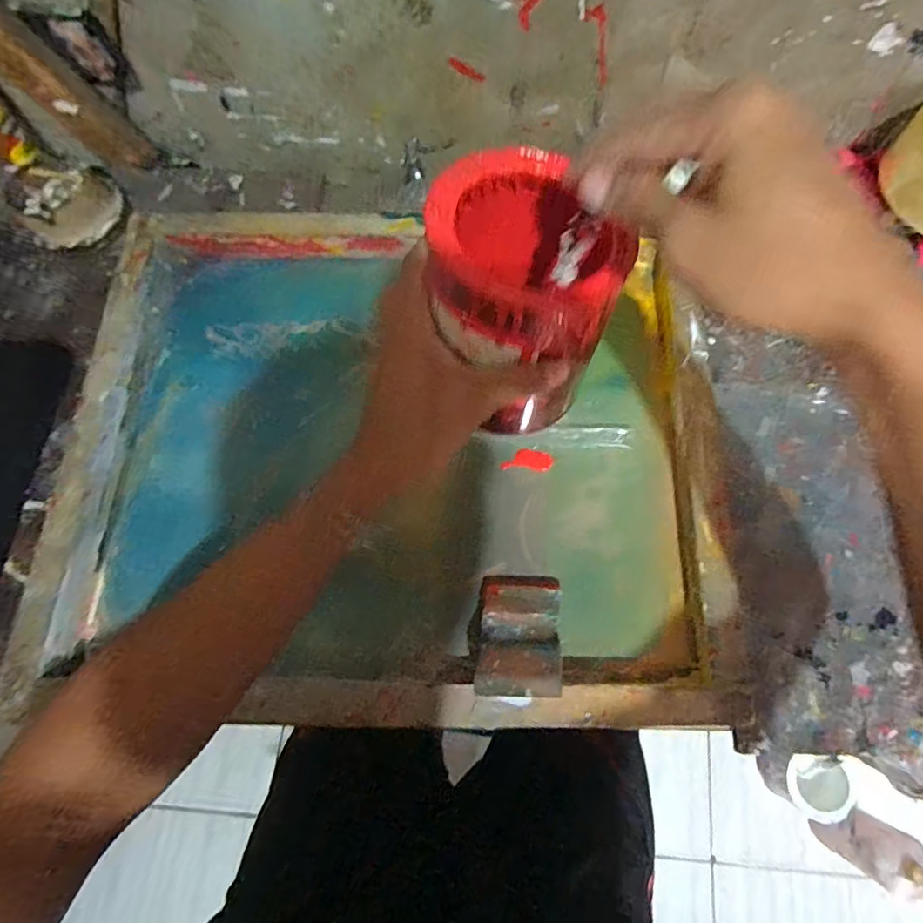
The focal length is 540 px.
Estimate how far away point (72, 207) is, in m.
0.540
